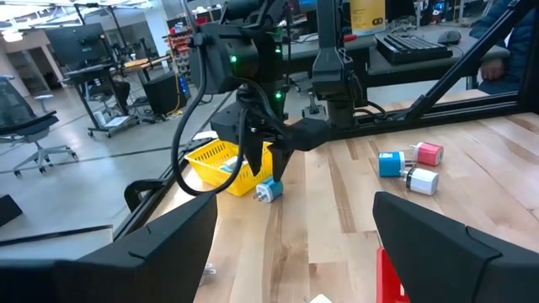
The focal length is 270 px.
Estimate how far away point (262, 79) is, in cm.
36.0
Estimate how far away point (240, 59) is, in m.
0.306
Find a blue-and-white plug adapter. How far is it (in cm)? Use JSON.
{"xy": [270, 188], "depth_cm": 42.8}
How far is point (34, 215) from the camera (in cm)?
239.7
